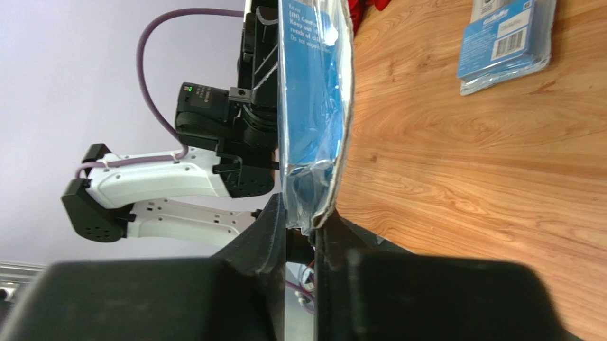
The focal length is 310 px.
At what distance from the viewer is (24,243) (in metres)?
0.70

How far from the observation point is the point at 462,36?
0.37 metres

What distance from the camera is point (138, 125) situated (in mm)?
756

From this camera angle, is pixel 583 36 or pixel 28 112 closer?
pixel 583 36

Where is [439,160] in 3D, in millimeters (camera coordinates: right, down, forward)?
(178, -11, 388)

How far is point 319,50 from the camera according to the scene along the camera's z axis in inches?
4.30

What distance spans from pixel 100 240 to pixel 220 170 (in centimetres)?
23.6

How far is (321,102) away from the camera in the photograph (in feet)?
0.35

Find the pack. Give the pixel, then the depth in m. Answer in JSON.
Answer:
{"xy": [314, 85], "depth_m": 0.107}

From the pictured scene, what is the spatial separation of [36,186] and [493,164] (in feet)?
2.95

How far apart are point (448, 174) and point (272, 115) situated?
0.23 m

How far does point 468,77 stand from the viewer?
0.36 metres

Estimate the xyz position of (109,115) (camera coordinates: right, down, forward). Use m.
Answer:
(-0.459, -0.131, 0.733)

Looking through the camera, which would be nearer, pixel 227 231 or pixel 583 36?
pixel 583 36

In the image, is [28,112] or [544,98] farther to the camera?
[28,112]

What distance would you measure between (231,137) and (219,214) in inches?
8.40

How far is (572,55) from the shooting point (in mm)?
276

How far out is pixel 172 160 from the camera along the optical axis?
0.39m
